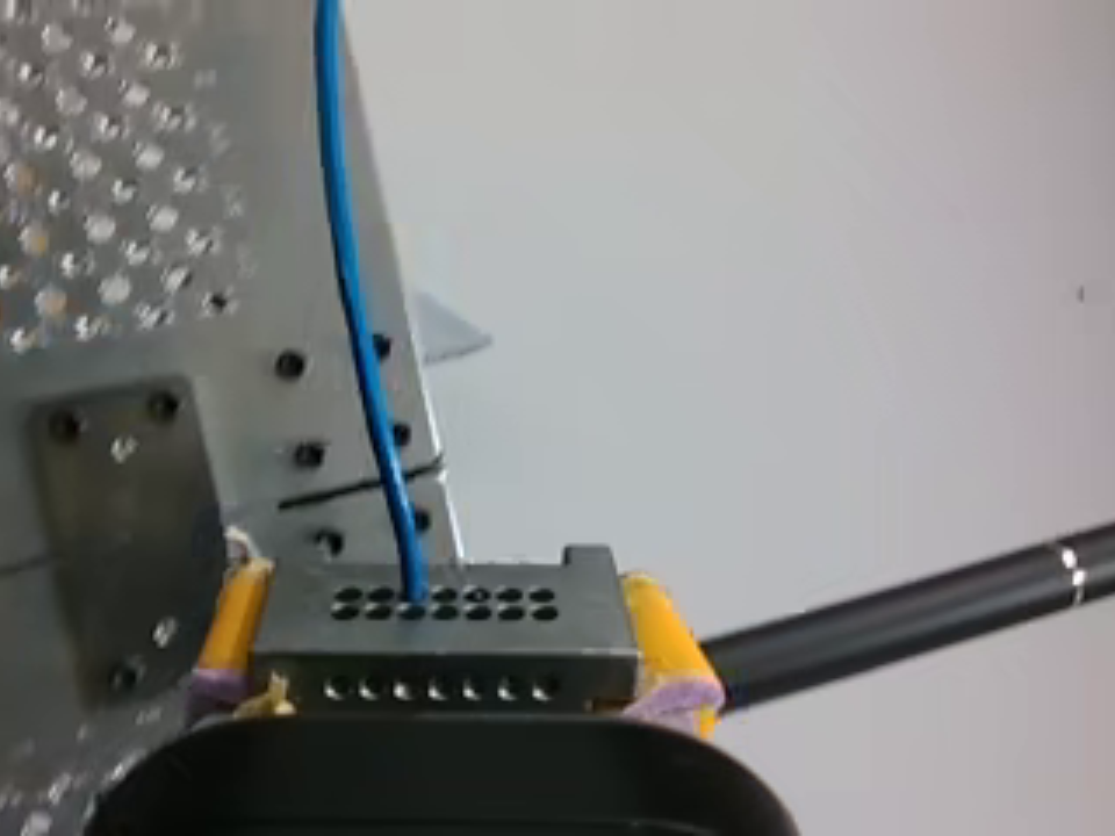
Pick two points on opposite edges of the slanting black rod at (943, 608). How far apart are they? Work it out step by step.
Real span ≈ 2.7 cm
Edge pixels: (934, 577), (954, 643)
Span in pixels = √((954 - 934)² + (643 - 577)²) = 69 px
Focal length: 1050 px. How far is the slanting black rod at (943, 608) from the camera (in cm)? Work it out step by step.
Distance from the camera = focal length · real span / span in pixels = 1050 · 2.7 / 69 = 41.1 cm
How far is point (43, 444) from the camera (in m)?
0.335
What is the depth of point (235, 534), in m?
0.346
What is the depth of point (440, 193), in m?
0.372
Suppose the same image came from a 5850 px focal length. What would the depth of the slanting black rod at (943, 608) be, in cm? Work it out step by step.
Distance from the camera = focal length · real span / span in pixels = 5850 · 2.7 / 69 = 228.9 cm
